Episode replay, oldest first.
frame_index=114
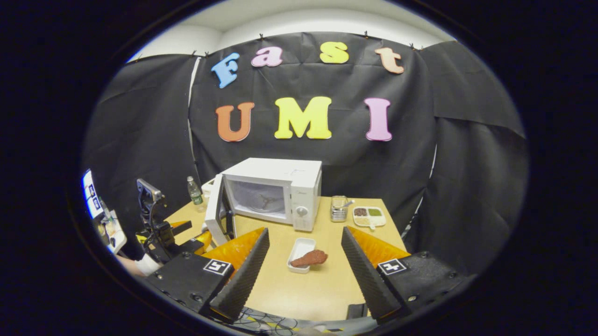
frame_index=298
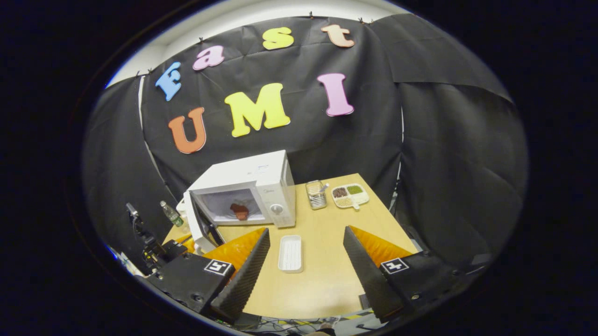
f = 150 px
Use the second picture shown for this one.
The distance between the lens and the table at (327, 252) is 42.6 cm.
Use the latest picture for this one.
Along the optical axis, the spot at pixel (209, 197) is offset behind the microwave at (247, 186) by 11.2 cm.
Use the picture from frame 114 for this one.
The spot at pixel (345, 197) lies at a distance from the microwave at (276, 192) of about 34.3 cm.
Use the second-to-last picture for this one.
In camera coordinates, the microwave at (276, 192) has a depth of 74.4 cm.
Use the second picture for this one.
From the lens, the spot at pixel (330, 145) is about 87.9 cm away.
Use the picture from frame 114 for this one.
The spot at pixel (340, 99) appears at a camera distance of 79.3 cm.
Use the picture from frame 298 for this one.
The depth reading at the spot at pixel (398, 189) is 108.2 cm.
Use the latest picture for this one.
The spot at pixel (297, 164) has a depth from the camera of 91.9 cm.
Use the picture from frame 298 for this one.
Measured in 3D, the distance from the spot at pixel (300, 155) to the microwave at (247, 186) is 48.6 cm.
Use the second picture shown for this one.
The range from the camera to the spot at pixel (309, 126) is 82.4 cm.
